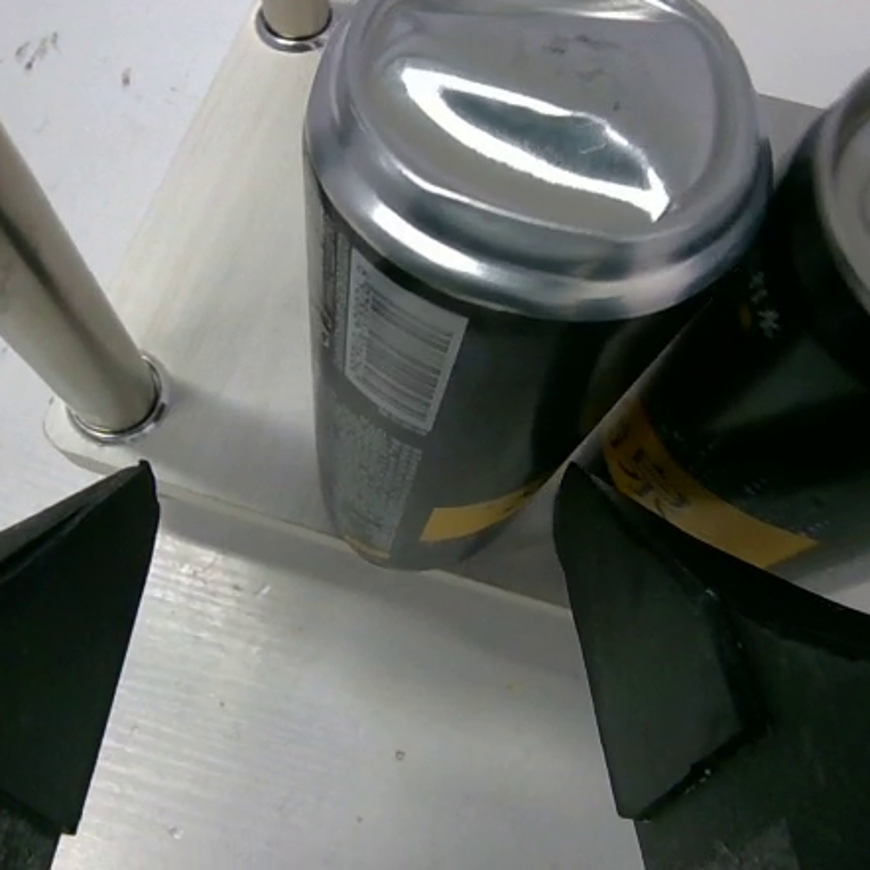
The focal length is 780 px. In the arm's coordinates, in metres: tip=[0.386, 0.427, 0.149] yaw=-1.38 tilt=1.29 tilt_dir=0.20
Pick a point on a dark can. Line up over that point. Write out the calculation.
Dark can: pixel (538, 162)
Spot straight below the gripper: (355, 489)
Error right in the image: about 0.024 m
Error up in the image: about 0.014 m
Image right, in the arm's axes = (cos(yaw), sin(yaw)) = (cos(-1.38), sin(-1.38)) = (0.190, -0.982)
Image up, in the arm's axes = (-sin(yaw), cos(yaw)) = (0.982, 0.190)
Move = error right * image right + error up * image up = 0.024 * (0.190, -0.982) + 0.014 * (0.982, 0.190) = (0.018, -0.021) m
Goal = tip + move = (0.386, 0.427) + (0.018, -0.021) = (0.404, 0.406) m
Distance to move = sqrt(0.018^2 + (-0.021)^2) = 0.028 m
Lined up already (within 0.02 m)? 0.028 >= 0.02, so no
